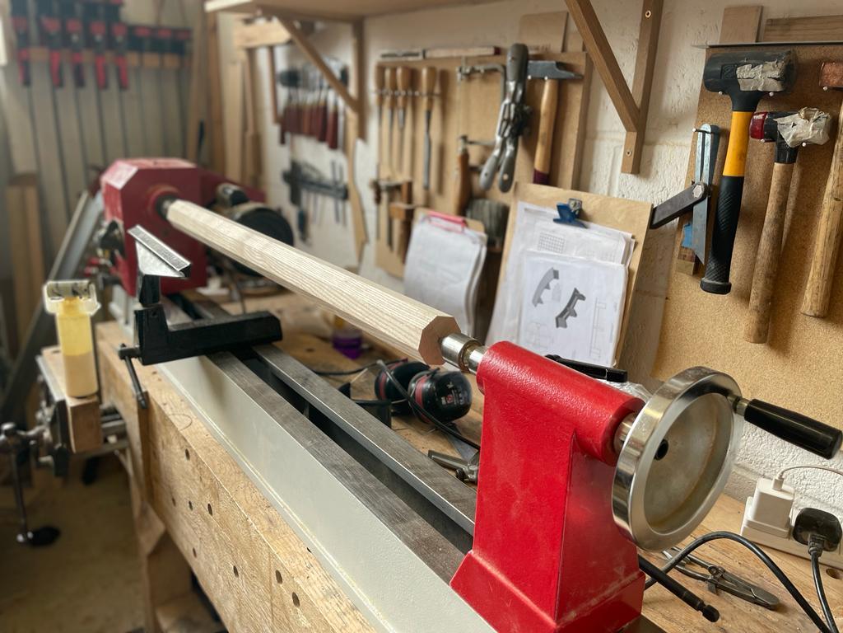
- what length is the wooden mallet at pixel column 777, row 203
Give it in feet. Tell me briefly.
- I make the wooden mallet at pixel column 777, row 203 about 1.0 feet.
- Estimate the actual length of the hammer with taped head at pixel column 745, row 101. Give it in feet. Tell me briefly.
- 1.1 feet.
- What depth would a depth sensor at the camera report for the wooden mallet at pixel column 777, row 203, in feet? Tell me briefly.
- Maybe 4.1 feet.
